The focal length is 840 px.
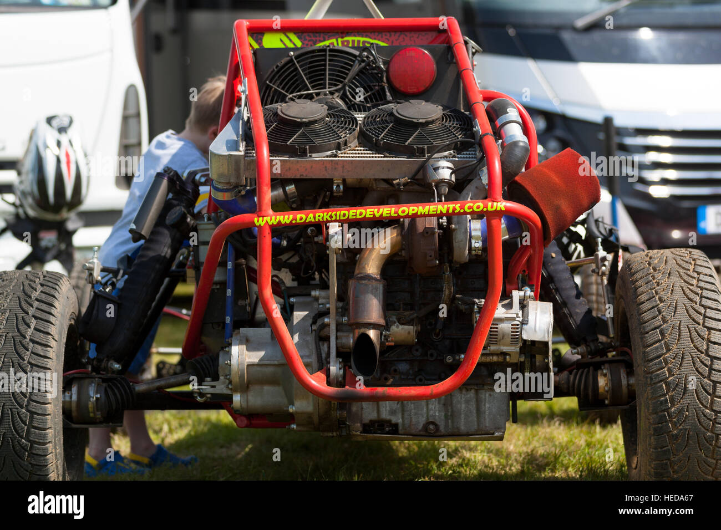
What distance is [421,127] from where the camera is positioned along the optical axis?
3283 millimetres

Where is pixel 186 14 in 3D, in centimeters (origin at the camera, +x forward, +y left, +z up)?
(907, 189, 271)

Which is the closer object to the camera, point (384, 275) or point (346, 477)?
point (384, 275)

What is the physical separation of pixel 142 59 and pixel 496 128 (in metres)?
6.00

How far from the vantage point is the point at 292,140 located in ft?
10.5

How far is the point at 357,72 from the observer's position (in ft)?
12.1

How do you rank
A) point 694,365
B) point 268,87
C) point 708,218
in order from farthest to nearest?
point 708,218, point 268,87, point 694,365

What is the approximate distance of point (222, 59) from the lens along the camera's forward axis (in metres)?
8.78

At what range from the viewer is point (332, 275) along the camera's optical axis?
307 cm

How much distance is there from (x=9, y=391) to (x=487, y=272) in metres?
1.87

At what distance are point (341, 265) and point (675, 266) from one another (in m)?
1.32

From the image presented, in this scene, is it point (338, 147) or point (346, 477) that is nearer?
point (338, 147)

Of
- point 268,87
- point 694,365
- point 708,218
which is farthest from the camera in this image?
point 708,218

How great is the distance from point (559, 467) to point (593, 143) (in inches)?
123

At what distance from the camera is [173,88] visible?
905cm

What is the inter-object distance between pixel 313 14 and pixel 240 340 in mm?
1782

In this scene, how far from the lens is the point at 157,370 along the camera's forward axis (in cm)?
474

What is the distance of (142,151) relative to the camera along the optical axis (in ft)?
22.4

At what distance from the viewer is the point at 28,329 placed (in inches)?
126

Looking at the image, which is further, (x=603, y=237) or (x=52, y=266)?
(x=52, y=266)

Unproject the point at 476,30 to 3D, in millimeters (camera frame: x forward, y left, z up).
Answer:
(6945, -964, 1948)

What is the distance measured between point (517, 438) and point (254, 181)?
2353 millimetres

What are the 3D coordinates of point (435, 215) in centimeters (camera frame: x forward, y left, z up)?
(295, -26, 17)
